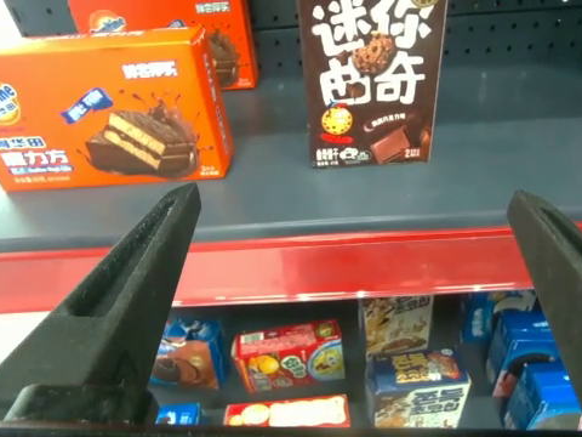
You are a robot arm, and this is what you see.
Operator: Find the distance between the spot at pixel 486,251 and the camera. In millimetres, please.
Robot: 208 mm or so.
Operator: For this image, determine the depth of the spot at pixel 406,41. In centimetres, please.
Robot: Its depth is about 22.3 cm.
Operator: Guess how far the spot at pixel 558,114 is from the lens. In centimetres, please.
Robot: 31.0 cm, roughly.
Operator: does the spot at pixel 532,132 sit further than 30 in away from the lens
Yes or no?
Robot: no
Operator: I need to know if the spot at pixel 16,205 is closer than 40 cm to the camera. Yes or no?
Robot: yes
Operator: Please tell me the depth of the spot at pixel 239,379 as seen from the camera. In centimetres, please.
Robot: Depth: 54.1 cm.
